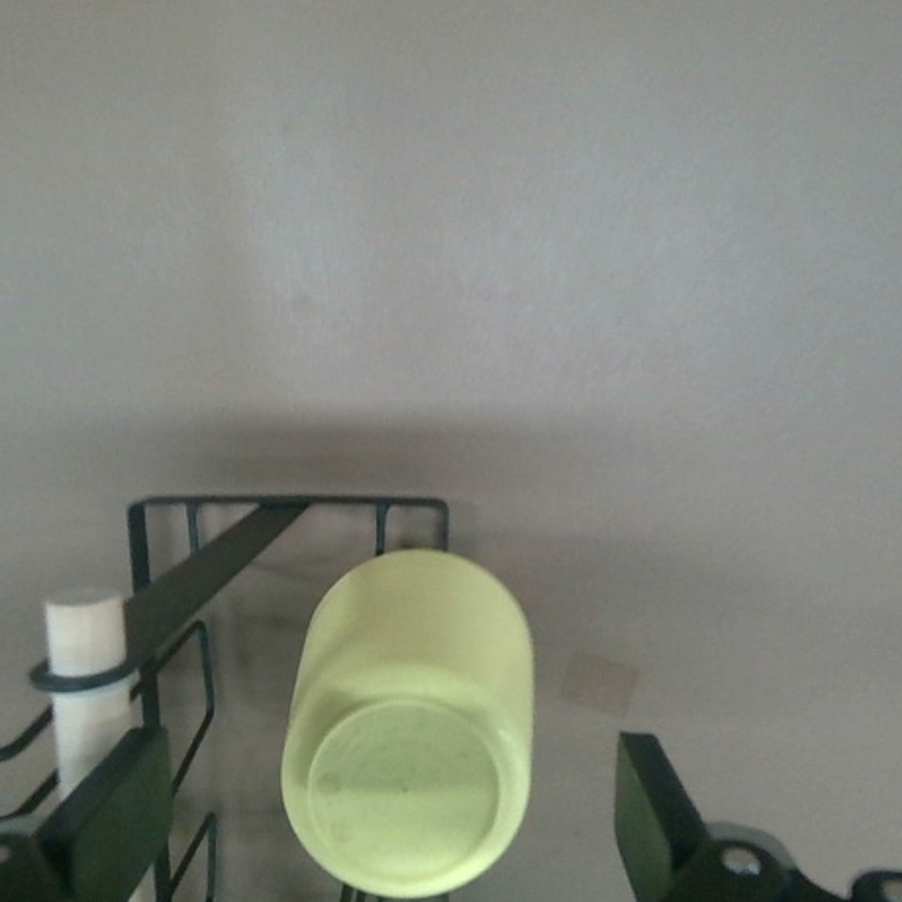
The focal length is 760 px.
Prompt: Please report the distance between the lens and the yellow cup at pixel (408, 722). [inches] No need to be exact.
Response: 6 in

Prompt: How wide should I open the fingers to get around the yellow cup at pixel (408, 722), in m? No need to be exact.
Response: 0.06 m

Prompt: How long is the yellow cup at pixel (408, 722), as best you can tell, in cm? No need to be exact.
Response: 10 cm

